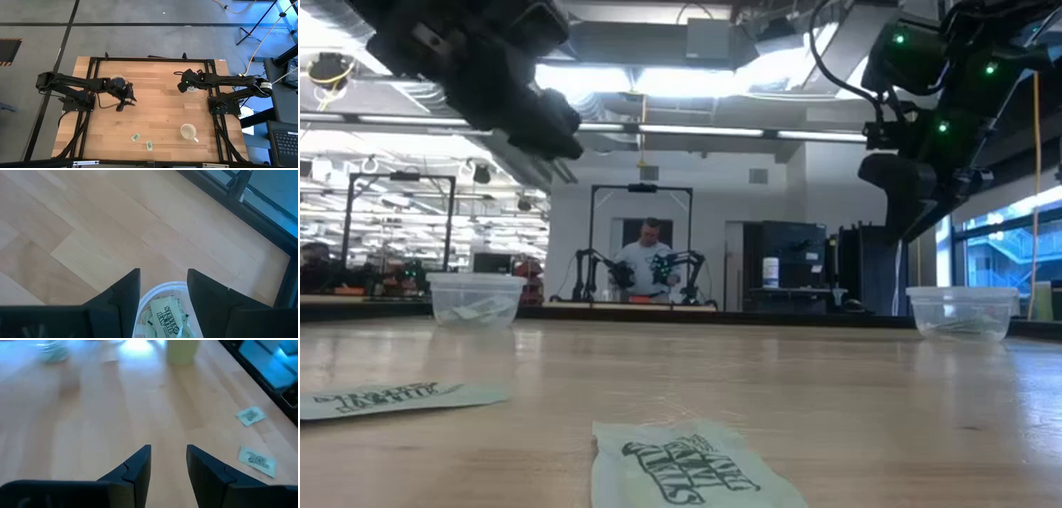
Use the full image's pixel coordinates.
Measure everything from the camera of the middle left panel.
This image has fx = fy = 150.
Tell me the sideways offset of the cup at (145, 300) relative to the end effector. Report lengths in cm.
1.4 to the left
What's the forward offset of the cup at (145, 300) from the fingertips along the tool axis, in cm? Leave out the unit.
3.2
